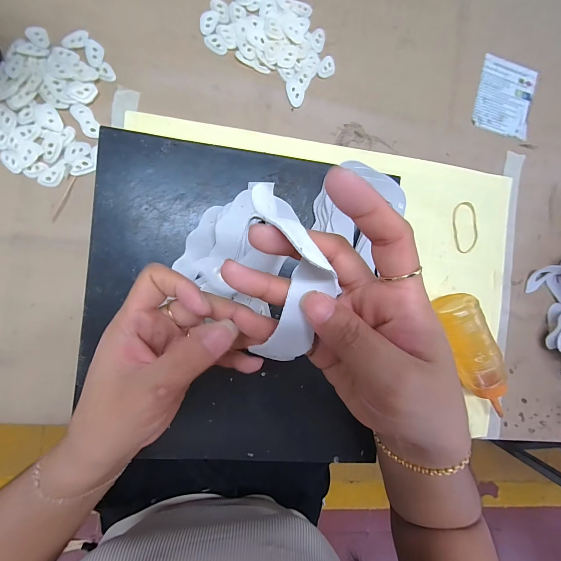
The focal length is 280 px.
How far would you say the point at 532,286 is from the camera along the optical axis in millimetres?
347

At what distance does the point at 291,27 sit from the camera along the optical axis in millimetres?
300

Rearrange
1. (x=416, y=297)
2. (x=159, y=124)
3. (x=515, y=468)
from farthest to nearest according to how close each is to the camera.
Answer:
1. (x=515, y=468)
2. (x=159, y=124)
3. (x=416, y=297)

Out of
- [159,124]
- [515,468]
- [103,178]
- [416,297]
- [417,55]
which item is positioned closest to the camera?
[416,297]

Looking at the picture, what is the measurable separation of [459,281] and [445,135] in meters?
0.172

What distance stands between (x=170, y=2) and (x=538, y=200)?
0.470 metres

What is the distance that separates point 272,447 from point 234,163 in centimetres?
28.4

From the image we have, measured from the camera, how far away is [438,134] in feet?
1.082

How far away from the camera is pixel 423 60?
1.085 feet

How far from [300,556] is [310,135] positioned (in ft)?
1.256

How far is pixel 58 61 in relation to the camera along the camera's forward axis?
0.273 meters

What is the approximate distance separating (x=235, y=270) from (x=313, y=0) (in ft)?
1.154

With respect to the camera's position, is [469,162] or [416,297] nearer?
[416,297]

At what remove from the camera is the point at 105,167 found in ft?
0.865

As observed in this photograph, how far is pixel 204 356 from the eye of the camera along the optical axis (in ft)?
0.483

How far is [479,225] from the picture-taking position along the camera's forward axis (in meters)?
0.337

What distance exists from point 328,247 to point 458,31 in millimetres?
379

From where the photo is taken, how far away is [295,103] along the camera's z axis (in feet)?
1.006

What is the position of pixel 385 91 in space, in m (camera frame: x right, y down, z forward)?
(0.120, -0.215, 0.324)

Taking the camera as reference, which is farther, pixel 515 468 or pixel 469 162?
pixel 515 468

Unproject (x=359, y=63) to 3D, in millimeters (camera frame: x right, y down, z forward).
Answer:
(89, -244, 320)

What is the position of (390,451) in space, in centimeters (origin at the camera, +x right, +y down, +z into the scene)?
(7.7, 11.8, 19.8)

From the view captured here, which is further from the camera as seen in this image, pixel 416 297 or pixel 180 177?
pixel 180 177
